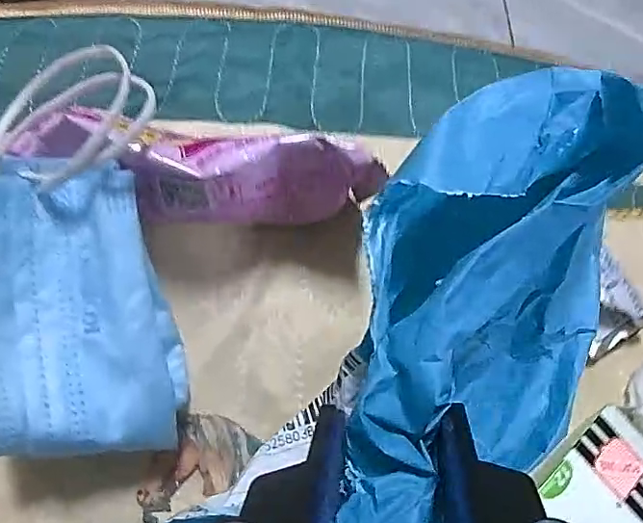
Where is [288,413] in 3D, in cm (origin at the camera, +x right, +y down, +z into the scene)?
(-1.0, 4.5, 17.3)

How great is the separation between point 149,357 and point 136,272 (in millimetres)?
22

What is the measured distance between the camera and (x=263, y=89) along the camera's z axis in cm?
21.7

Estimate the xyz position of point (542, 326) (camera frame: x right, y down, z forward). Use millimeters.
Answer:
(44, 13, 113)

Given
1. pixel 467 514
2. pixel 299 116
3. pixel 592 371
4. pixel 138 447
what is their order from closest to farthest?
pixel 467 514, pixel 138 447, pixel 592 371, pixel 299 116

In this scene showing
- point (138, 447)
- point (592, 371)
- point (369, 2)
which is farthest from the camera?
point (369, 2)

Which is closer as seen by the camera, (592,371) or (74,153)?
(74,153)

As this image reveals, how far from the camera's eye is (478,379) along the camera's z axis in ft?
0.365

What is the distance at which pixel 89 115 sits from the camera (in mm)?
151

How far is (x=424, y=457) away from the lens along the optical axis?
0.102 metres

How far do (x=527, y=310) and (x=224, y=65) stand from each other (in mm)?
161

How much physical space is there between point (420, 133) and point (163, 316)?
0.119 meters

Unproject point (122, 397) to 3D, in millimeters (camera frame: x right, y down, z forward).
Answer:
(-51, 33, 142)

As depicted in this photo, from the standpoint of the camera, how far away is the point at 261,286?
187mm

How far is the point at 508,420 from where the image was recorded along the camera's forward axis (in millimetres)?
113

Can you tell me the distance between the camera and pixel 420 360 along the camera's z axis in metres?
0.102

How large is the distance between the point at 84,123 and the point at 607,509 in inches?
7.26

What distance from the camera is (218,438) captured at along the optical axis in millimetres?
168

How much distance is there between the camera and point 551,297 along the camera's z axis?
110 mm

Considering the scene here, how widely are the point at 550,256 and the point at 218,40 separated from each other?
173 mm

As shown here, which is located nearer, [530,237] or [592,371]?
[530,237]

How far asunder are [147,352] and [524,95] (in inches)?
4.23

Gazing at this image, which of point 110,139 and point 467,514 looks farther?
point 110,139
